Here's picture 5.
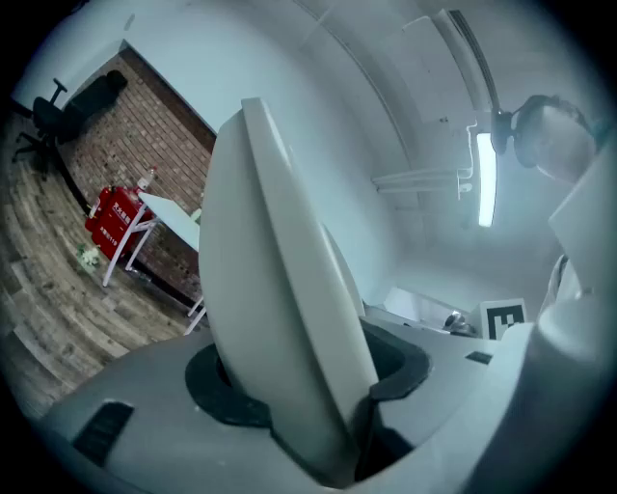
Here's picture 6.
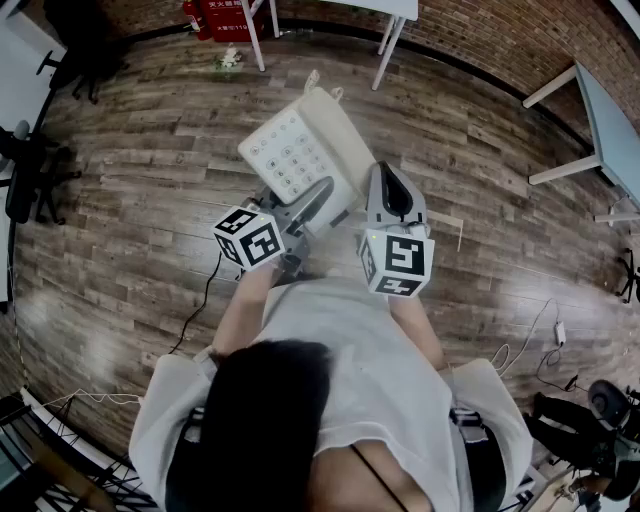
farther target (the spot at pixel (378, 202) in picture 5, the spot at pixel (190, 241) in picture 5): the spot at pixel (378, 202) in picture 5
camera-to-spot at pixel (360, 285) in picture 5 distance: 223 centimetres
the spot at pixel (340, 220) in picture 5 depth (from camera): 177 centimetres
